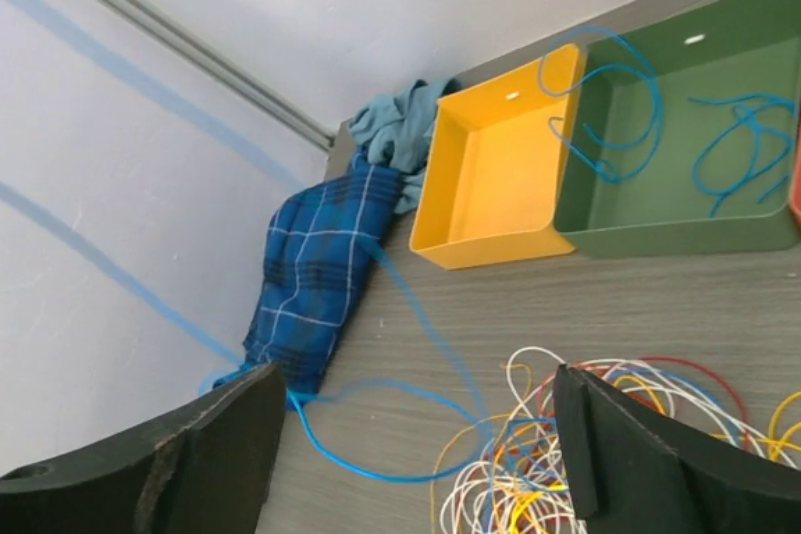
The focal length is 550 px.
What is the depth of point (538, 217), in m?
0.566
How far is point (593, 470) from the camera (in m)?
0.122
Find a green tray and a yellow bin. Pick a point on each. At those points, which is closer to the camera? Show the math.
Green tray: pixel (644, 203), depth ≈ 48.8 cm
Yellow bin: pixel (497, 163), depth ≈ 63.6 cm
Compare the depths: 48.8 < 63.6
Closer: green tray
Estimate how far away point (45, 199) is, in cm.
69.1
